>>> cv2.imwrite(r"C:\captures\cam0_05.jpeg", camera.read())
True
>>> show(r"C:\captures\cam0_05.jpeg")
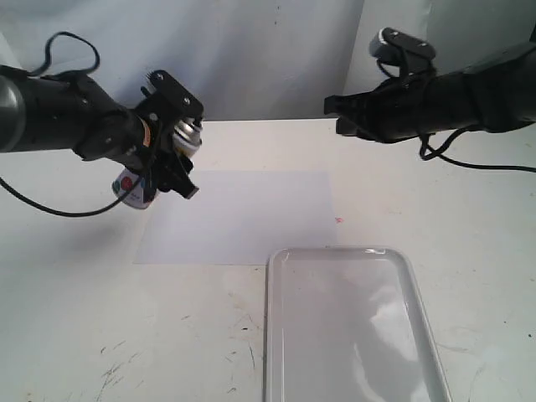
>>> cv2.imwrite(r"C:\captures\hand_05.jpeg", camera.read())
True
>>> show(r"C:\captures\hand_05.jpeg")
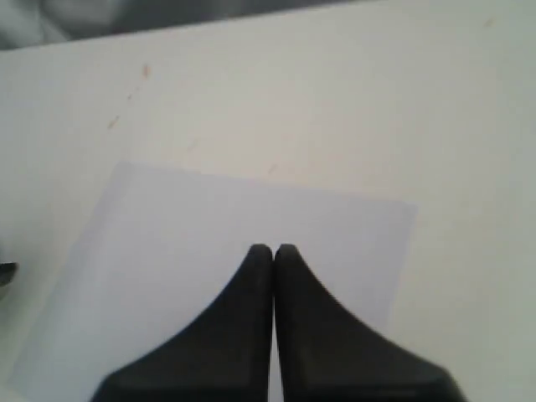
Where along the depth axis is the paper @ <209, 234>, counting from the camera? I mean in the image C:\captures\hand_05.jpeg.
approx. 329 mm
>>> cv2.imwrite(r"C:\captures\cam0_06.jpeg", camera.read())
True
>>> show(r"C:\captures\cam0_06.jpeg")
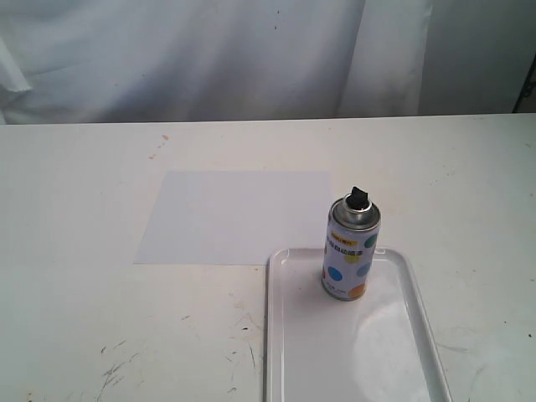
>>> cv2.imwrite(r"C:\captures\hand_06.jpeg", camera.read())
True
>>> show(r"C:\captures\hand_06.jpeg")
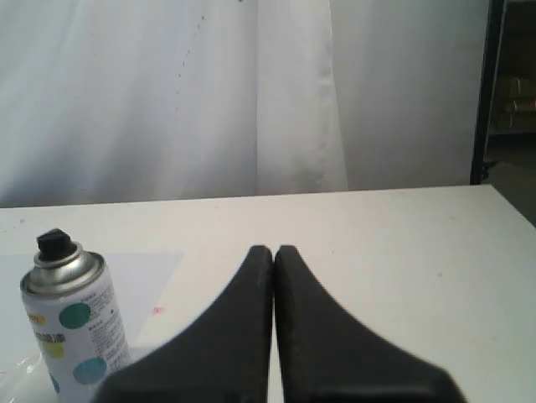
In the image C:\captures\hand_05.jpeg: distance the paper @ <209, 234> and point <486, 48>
approx. 242 mm
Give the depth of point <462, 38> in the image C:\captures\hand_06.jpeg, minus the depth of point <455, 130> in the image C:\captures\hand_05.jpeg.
482 mm
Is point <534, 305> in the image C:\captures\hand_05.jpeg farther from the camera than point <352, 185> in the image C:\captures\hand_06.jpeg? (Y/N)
N
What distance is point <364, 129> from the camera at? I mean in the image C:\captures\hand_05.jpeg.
approx. 307 mm
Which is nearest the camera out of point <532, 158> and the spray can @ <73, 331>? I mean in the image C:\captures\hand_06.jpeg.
the spray can @ <73, 331>
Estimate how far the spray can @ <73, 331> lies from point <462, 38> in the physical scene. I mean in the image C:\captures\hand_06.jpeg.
approx. 771 mm
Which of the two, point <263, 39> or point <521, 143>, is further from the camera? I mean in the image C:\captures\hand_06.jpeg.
point <521, 143>
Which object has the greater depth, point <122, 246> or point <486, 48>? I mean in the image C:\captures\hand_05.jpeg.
point <122, 246>
